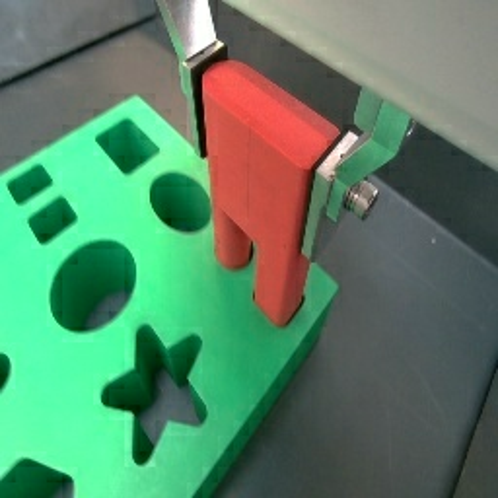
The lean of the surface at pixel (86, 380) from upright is 89 deg.
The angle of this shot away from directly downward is 38 deg.
